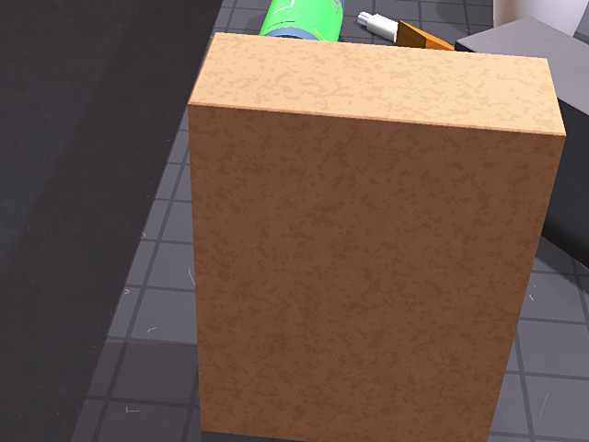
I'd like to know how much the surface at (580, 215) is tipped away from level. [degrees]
about 90°

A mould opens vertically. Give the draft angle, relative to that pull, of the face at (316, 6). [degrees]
about 66°

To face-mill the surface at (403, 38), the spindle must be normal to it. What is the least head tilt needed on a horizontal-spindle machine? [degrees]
about 0°

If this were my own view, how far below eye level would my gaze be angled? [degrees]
about 38°

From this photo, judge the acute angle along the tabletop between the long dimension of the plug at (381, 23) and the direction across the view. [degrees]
about 44°

